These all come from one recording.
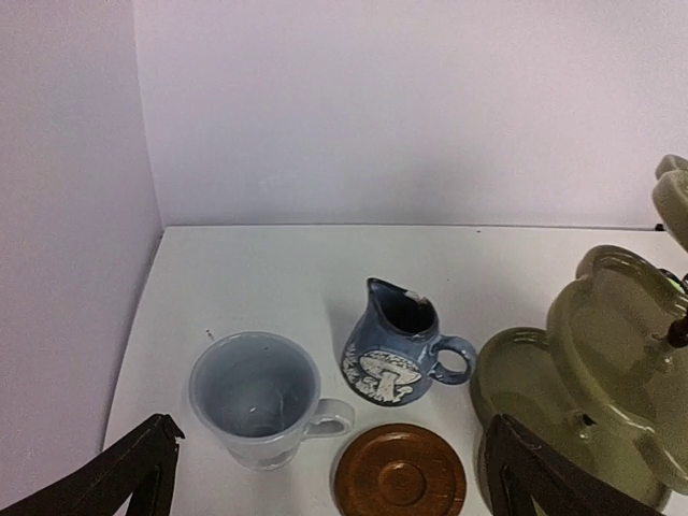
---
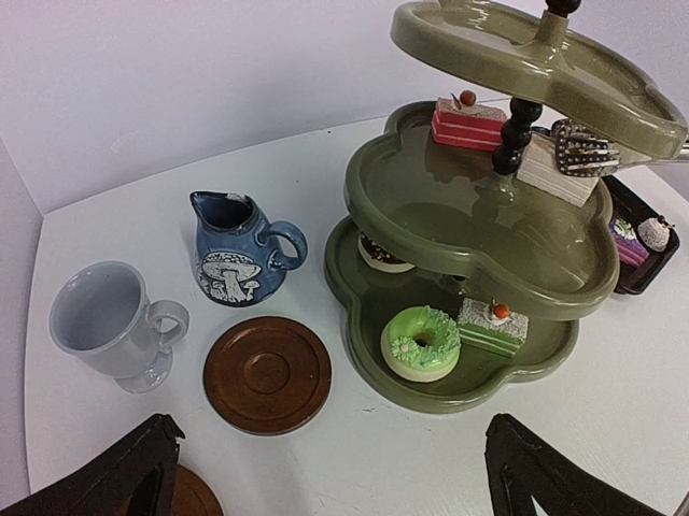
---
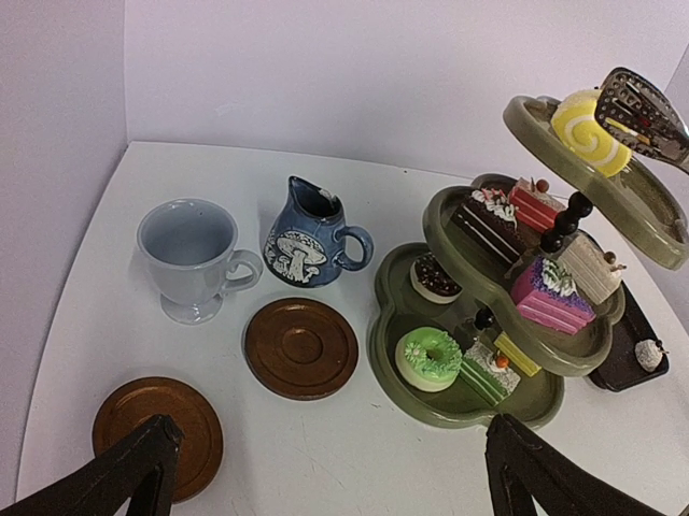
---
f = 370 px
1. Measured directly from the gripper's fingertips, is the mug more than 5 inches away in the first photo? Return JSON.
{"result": true}
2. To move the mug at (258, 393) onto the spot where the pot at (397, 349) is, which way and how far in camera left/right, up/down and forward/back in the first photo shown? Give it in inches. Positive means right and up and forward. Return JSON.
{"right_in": 4.4, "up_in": 1.3, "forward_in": 0.5}
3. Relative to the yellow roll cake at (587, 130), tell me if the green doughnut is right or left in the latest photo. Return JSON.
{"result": "left"}
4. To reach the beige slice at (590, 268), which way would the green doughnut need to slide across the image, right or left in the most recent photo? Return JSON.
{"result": "right"}
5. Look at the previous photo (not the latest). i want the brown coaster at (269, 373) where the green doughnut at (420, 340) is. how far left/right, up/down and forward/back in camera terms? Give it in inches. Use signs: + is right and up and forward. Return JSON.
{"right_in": 5.0, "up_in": 1.1, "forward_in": 0.1}
